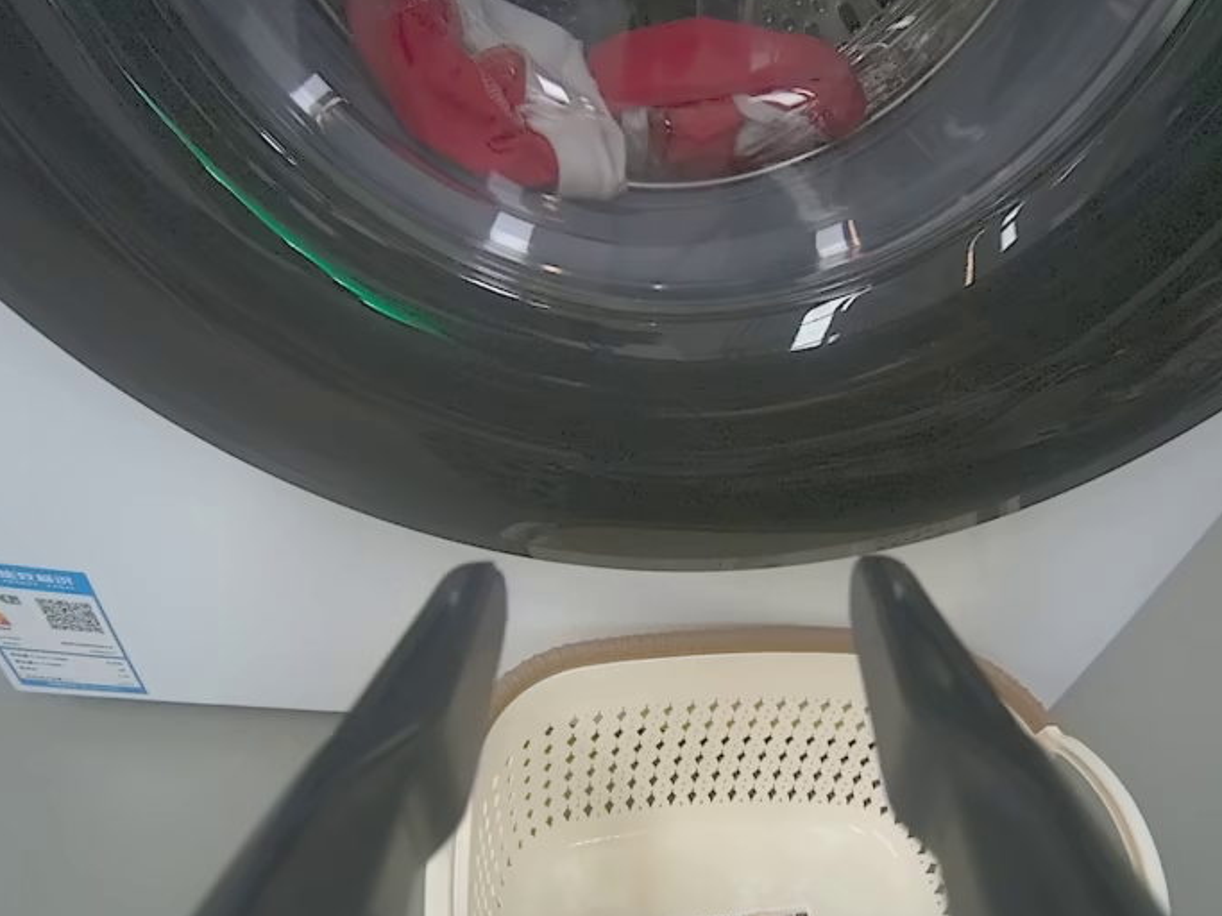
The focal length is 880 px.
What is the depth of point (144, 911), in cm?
40.2
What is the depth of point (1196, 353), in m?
0.295
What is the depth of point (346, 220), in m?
0.306
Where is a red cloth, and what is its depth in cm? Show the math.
Position in the image: (457, 93)
Opposite edges: (410, 131), (495, 46)
Span in the image = √((495 − 410)² + (131 − 46)²) = 120 px
Actual span ≈ 4.3 cm
Depth = focal length × actual span ÷ span in the image = 880 × 4.3 ÷ 120 = 31.5 cm
